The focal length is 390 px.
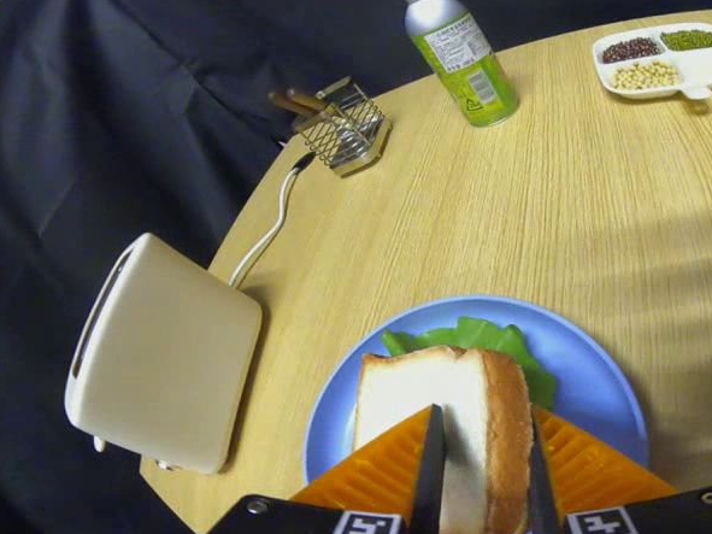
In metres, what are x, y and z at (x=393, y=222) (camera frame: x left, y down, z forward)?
(-0.036, -0.050, 0.386)

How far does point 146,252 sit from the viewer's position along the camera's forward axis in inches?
12.96

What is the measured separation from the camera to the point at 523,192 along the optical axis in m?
0.291

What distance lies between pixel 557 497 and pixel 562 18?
67.3 centimetres

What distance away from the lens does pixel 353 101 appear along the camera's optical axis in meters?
0.472

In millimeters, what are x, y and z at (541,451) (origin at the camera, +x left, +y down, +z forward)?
(-51, 66, 98)

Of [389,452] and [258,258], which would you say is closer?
[389,452]

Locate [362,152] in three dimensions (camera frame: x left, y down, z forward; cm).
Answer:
(-0.1, -16.0, 47.2)

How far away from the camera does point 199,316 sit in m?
0.360

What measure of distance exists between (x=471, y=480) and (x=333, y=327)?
0.252m

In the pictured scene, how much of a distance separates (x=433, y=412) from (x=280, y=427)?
0.779ft

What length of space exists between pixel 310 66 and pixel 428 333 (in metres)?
0.854

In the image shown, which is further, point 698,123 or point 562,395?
point 698,123

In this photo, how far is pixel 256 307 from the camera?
419 millimetres

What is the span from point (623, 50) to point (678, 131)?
168 mm

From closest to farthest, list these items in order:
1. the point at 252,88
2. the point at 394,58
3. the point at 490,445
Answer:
the point at 490,445 → the point at 394,58 → the point at 252,88

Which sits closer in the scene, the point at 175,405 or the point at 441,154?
the point at 175,405

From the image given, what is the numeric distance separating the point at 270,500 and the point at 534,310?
169 mm

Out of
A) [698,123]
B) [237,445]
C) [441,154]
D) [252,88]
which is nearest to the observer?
[698,123]

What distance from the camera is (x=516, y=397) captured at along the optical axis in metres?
0.120

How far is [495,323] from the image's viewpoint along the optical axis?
0.219m

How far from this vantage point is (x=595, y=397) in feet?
0.511

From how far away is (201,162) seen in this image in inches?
40.33
